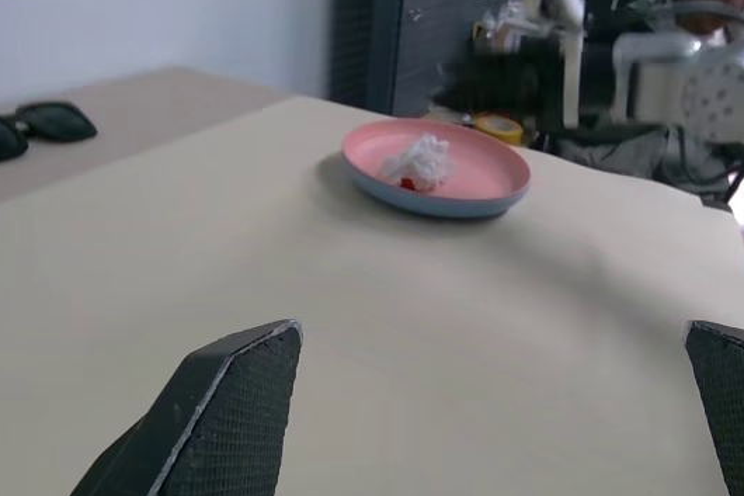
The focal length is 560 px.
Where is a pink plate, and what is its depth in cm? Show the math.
Position in the image: (490, 179)
Edge pixels: (343, 150), (526, 187)
Span in the image = sqrt((526 - 343)**2 + (187 - 150)**2) = 187 px
True span ~ 18.3 cm
Distance from the camera = focal length * true span / span in the image = 560 * 18.3 / 187 = 54.8 cm
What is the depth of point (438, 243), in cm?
46.2
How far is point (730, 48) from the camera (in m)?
0.37
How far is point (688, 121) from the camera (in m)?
0.39
